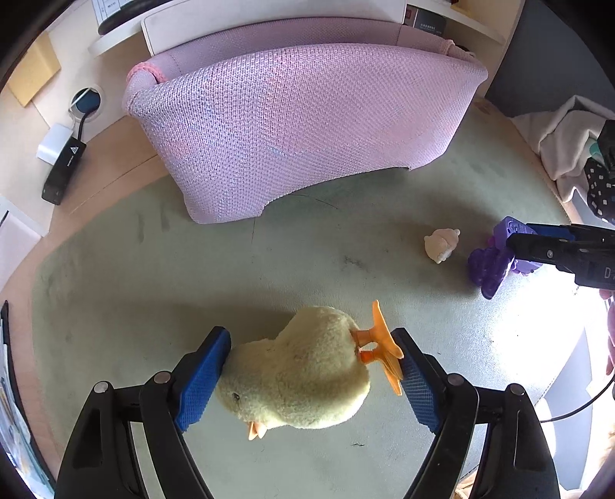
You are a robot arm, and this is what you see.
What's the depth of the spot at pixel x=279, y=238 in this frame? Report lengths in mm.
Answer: 156 millimetres
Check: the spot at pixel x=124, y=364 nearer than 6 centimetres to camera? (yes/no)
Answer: No
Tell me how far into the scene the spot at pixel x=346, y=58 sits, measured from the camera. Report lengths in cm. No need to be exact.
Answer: 7 centimetres
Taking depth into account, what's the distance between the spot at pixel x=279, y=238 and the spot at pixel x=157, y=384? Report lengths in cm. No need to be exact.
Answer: 12 centimetres
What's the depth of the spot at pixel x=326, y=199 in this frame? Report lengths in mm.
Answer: 168 millimetres
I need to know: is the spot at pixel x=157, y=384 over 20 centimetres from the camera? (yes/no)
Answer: No
